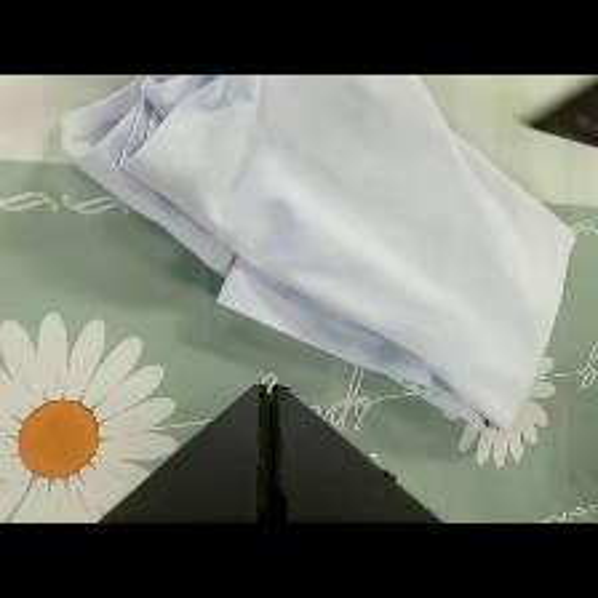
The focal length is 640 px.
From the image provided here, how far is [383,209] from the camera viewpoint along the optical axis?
41.3 centimetres

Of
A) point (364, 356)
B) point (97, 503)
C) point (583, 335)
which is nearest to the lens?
point (97, 503)

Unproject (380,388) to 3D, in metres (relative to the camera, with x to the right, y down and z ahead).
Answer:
(0.066, 0.051, 0.414)

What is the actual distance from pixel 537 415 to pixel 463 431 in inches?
3.23

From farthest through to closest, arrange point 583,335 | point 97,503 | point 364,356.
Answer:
1. point 583,335
2. point 364,356
3. point 97,503

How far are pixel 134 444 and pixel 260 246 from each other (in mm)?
129

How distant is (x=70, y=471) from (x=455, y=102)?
34.3 cm

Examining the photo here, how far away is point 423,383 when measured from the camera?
17.04 inches

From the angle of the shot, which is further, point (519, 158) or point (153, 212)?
point (519, 158)

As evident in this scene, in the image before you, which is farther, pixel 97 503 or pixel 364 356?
pixel 364 356

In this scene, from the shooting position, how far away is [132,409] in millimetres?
330

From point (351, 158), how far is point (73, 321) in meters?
0.197

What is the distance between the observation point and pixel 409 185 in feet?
1.395

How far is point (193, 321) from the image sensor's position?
1.142 ft

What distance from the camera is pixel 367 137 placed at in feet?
1.334

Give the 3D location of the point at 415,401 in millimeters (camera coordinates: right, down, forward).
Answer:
(91, 62, 430)

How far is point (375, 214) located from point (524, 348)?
167mm

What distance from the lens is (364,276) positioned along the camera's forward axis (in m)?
0.402

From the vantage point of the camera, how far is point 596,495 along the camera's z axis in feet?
1.743

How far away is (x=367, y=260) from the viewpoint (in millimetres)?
404

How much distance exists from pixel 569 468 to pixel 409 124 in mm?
305

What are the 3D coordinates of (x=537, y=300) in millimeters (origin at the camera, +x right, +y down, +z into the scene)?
(192, -7, 475)

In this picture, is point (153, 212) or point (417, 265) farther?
point (417, 265)
